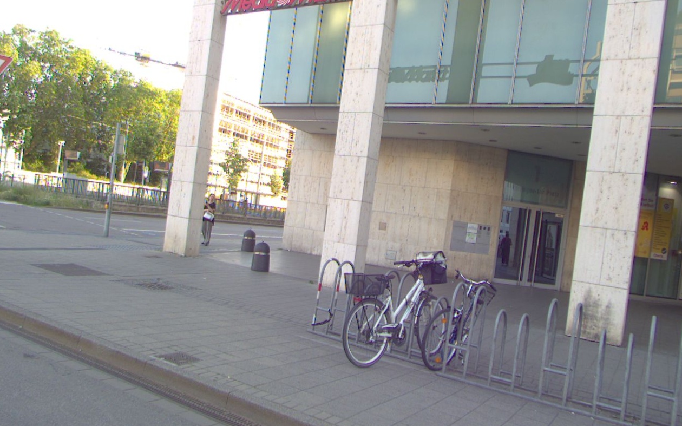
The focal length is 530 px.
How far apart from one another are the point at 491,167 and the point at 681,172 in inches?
240

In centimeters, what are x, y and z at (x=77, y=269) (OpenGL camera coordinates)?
(-495, -103, -994)

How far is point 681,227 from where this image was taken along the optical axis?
65.8ft

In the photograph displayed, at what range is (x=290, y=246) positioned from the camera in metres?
19.4

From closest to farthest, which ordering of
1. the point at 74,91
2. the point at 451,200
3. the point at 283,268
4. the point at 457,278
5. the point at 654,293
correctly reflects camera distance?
1. the point at 457,278
2. the point at 283,268
3. the point at 451,200
4. the point at 654,293
5. the point at 74,91

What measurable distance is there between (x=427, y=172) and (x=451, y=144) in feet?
3.71

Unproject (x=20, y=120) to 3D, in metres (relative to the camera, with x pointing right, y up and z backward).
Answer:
(-17.99, 4.95, -29.84)

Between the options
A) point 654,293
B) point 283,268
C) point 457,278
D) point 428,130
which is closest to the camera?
point 457,278

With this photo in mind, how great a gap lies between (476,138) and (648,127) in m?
7.33

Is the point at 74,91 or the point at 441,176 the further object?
the point at 74,91

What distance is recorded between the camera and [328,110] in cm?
1628

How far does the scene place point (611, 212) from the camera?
8931 mm

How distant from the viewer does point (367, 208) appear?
1156 cm

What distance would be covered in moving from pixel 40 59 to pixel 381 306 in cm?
8622

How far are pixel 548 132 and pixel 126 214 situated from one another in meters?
22.6

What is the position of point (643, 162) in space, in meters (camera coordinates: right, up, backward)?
(4.90, 0.79, -8.73)

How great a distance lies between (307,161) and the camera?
63.3 feet

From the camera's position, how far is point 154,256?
1330 cm

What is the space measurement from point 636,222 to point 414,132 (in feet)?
27.5

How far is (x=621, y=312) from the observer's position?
8.75m

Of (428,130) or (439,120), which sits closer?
(439,120)

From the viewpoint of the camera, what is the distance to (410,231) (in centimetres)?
1737

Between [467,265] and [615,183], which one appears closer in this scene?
[615,183]
